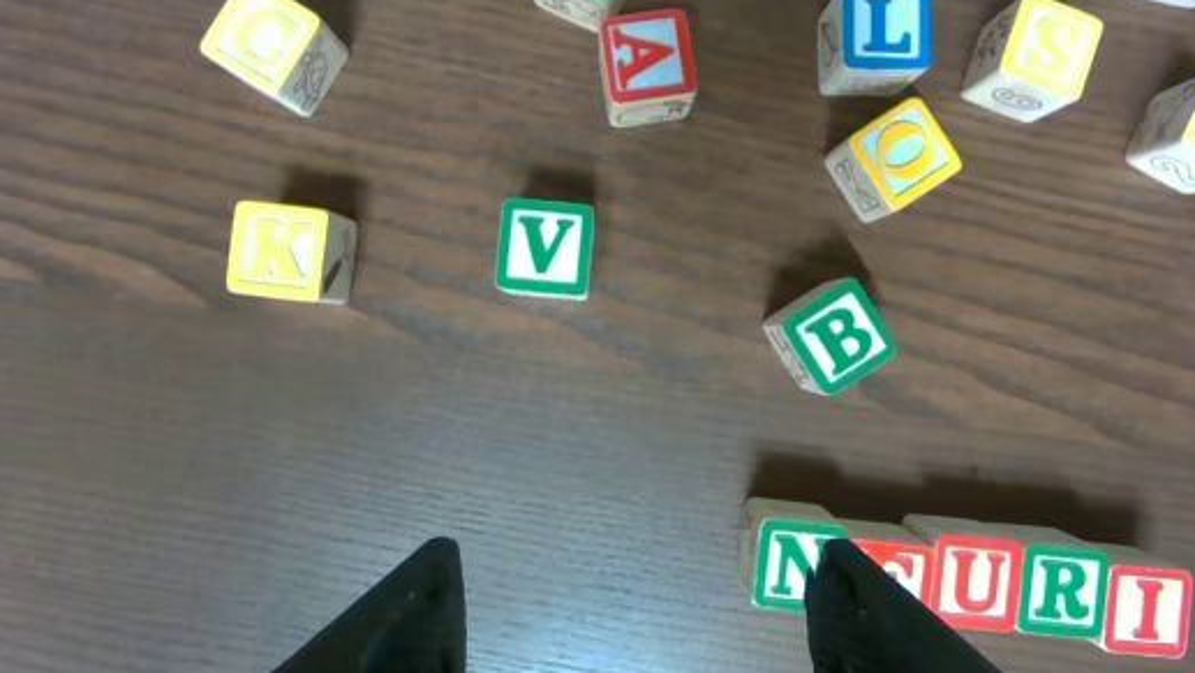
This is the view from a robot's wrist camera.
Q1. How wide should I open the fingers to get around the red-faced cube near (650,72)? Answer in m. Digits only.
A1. 0.030

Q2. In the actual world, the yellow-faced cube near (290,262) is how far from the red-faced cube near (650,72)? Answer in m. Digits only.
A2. 0.132

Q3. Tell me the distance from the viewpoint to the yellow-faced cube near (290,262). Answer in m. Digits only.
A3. 0.241

